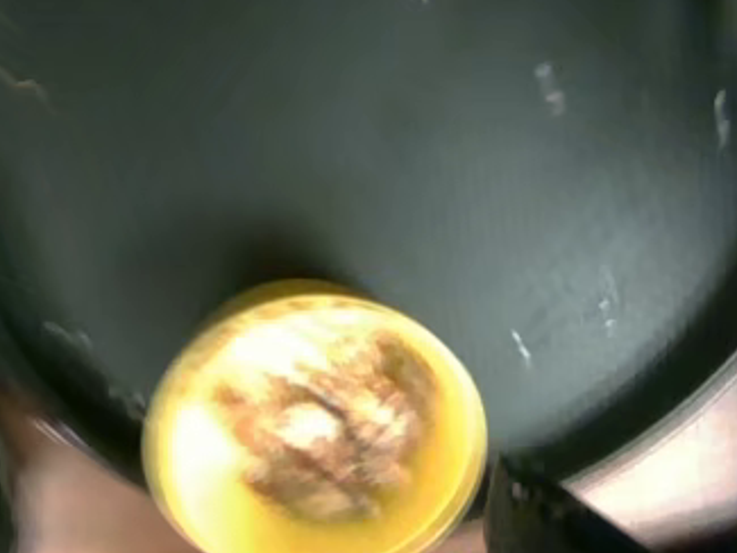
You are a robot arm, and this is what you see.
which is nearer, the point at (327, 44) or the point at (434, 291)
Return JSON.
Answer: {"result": "point at (327, 44)"}
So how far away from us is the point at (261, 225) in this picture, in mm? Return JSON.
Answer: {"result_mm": 299}
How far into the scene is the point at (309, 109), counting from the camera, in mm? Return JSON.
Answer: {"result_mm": 288}
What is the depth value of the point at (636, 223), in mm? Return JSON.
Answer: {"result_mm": 337}
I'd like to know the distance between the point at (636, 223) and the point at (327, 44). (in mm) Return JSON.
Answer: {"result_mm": 156}
